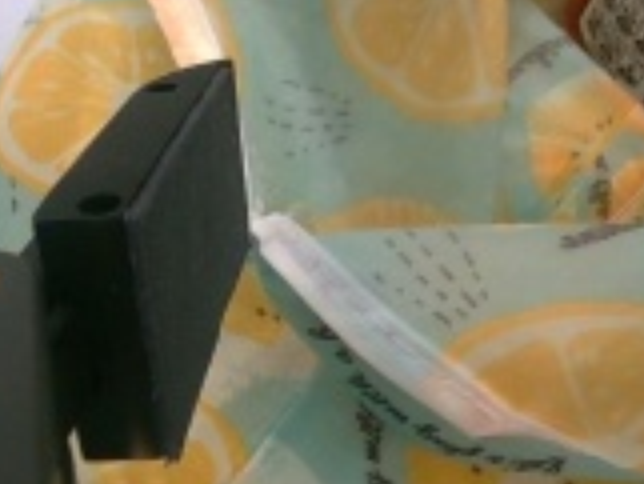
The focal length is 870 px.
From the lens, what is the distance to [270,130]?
0.486 ft

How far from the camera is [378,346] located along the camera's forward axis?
0.121 metres

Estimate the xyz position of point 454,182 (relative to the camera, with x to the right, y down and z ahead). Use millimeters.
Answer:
(22, -10, 145)

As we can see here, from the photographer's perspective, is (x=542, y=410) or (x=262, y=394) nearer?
(x=542, y=410)

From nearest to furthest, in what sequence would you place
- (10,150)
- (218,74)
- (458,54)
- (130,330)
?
(130,330) < (218,74) < (458,54) < (10,150)

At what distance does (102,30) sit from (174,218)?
0.101m

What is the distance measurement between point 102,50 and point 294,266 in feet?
0.265

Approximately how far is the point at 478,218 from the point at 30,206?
0.078 meters

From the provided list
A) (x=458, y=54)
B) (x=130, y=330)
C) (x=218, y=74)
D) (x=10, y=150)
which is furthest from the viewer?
(x=10, y=150)

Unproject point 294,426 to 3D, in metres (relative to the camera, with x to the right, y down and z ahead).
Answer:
(-0.004, 0.028, 0.141)

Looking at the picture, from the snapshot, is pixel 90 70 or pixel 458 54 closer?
pixel 458 54

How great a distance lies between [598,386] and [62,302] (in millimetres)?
75

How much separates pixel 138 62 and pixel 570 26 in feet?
0.344

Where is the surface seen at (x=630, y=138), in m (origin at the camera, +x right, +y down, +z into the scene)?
(0.063, -0.021, 0.171)

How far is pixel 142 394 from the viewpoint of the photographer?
0.273 feet

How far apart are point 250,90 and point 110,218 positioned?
0.077 meters

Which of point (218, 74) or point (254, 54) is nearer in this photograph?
point (218, 74)

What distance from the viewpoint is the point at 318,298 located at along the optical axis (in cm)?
11.9

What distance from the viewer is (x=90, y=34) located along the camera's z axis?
0.174 m

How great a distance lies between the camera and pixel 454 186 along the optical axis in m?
0.145

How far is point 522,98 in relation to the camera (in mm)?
173

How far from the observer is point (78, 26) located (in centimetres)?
17.5

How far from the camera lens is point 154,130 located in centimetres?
9.1
